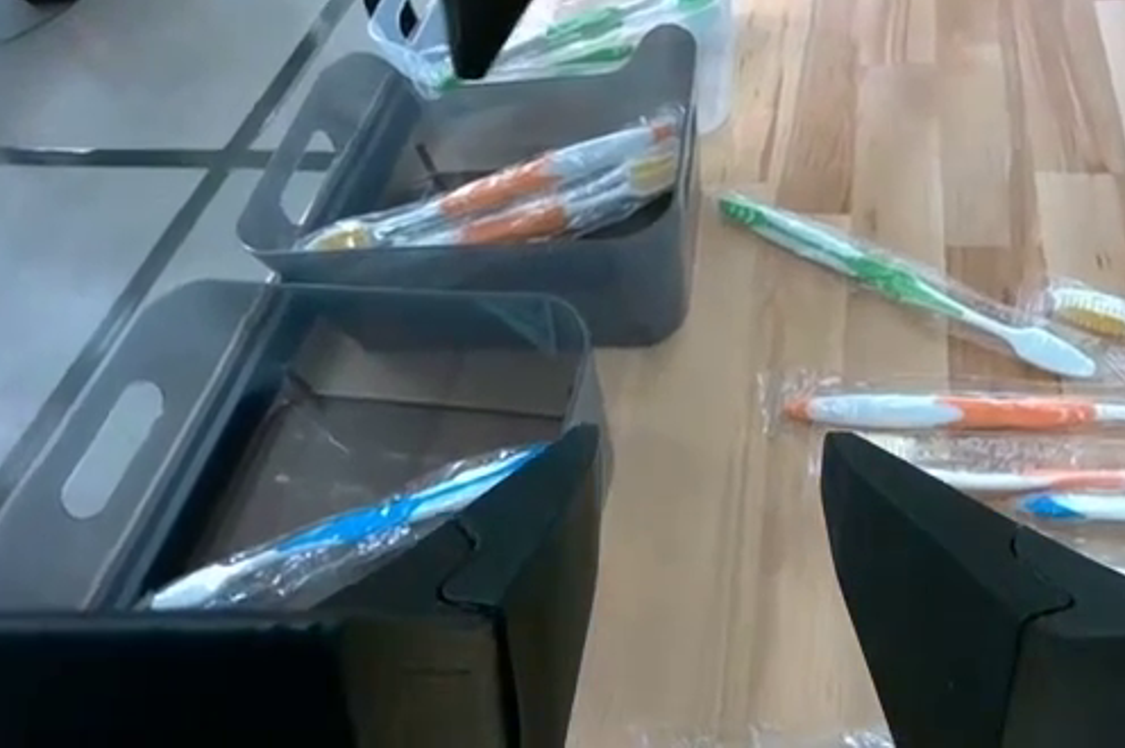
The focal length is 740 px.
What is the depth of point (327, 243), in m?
0.34
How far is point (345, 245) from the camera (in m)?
0.33
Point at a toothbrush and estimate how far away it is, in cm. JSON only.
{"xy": [822, 245], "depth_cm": 36.8}
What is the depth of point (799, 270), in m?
0.36
